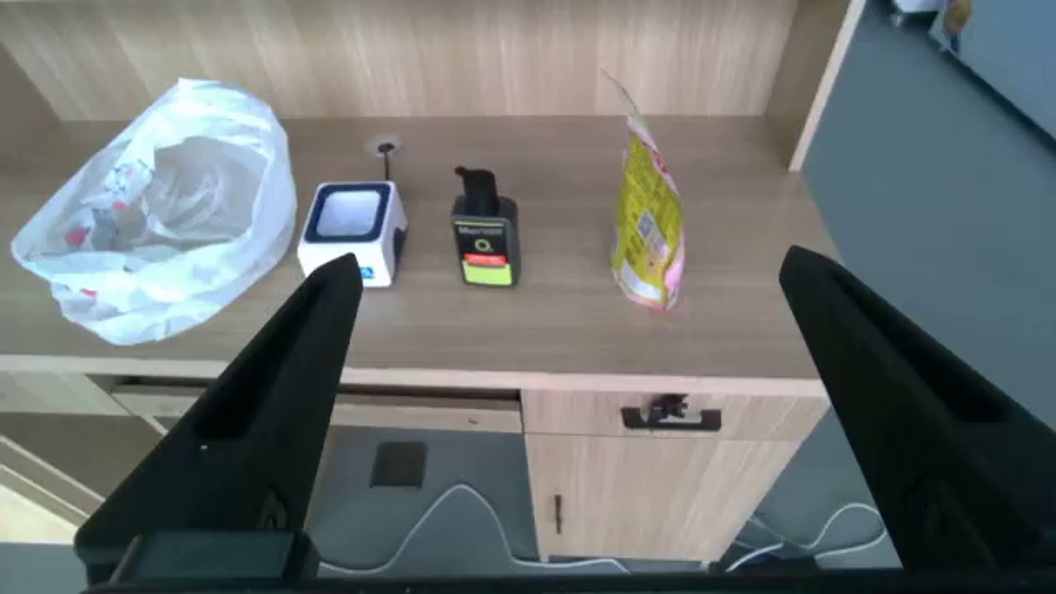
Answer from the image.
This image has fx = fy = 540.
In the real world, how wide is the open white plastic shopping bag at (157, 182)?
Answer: 30.5 centimetres
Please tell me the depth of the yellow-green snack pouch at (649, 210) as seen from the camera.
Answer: 50.4 centimetres
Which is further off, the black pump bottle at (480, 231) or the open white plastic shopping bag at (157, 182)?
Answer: the open white plastic shopping bag
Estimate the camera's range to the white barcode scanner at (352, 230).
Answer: 58.2 centimetres
